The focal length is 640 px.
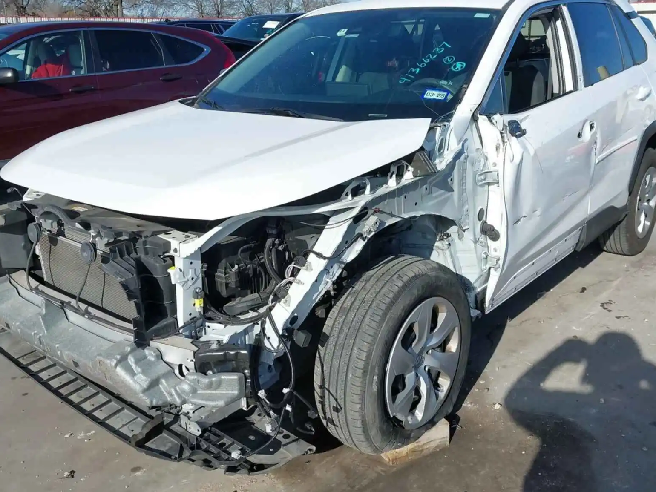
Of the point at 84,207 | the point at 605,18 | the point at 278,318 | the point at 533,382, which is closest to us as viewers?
the point at 278,318

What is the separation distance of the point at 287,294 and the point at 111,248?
0.71 meters

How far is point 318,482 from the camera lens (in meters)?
2.79

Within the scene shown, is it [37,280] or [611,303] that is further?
[611,303]

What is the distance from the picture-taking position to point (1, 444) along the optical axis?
3.09 m

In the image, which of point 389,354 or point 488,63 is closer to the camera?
point 389,354

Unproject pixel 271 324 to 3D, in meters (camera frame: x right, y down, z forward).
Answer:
(-0.20, 0.29, 2.34)

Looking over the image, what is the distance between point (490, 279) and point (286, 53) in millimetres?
1871

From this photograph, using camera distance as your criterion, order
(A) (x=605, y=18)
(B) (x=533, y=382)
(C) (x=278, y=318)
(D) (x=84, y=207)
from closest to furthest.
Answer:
(C) (x=278, y=318) < (D) (x=84, y=207) < (B) (x=533, y=382) < (A) (x=605, y=18)

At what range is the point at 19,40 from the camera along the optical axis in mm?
6655

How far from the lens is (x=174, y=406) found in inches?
89.7

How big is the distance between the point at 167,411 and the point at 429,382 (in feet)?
3.77

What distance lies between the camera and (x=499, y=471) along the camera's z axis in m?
2.82

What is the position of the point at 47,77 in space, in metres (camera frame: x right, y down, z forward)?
(-2.96, -1.78, 6.74)

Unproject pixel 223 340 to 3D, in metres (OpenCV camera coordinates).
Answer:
(-0.38, 0.34, 2.31)

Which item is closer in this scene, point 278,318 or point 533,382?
point 278,318

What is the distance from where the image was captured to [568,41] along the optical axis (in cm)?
372

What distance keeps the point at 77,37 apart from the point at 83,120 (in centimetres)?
94

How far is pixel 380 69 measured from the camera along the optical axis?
3364 mm

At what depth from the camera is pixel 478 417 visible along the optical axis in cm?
321

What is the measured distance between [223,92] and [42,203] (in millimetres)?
1310

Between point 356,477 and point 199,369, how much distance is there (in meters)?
0.99

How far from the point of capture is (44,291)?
2974mm
